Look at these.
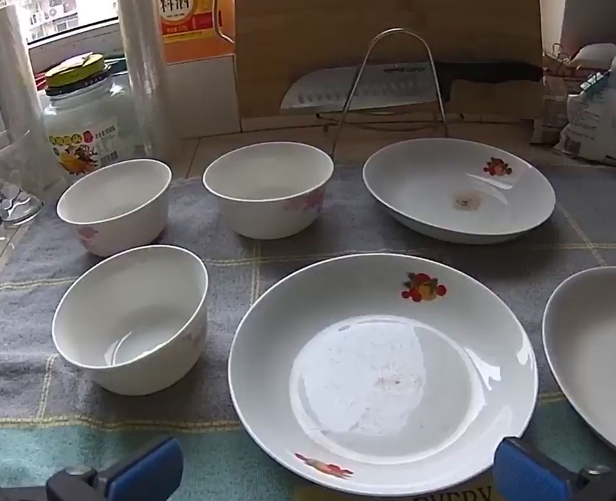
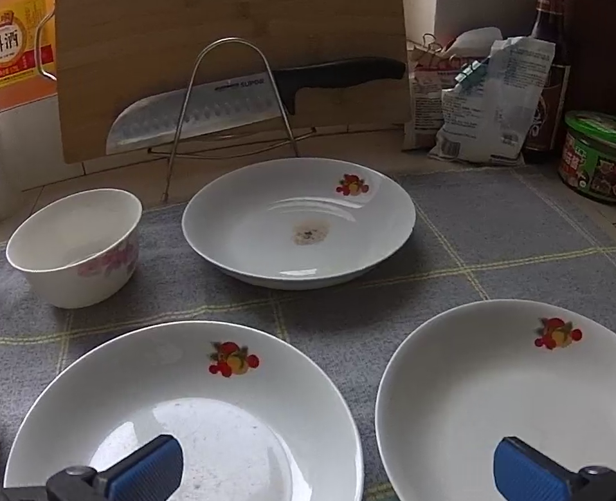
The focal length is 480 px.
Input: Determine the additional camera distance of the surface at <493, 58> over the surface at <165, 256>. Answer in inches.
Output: 3.1
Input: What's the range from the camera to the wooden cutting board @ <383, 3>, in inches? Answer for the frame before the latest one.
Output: 18.6
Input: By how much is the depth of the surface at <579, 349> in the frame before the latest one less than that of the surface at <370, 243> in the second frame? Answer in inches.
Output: 3.5
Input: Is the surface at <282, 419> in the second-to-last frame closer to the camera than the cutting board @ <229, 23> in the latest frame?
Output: Yes
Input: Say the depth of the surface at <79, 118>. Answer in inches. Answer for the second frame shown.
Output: 16.4
